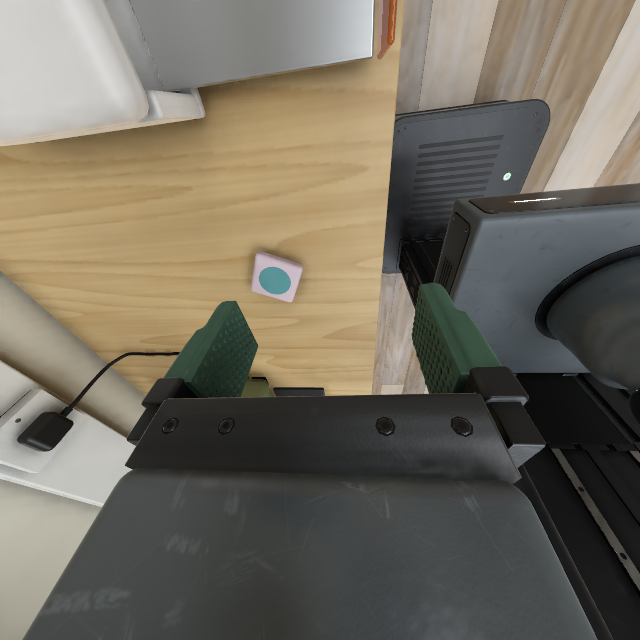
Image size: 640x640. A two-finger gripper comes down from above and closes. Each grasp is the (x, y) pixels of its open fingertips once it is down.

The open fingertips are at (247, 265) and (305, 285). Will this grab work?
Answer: Yes

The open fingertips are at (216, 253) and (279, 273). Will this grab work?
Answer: No

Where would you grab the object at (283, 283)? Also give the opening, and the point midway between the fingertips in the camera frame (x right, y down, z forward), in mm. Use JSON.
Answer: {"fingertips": [[246, 266], [306, 285]], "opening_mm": 81, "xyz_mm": [-57, -58, 307]}

